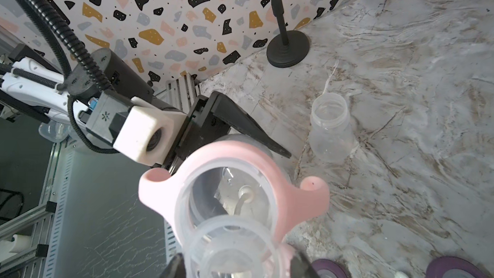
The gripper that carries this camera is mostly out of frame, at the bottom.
Operator: Determine the axial distance between the fingertips and the bottle at column 332, row 140.
Robot: 0.278 m
Operator: Please say whether the bottle at column 332, row 140 lies to the right of the robot's hand. True or false?
Robot: True
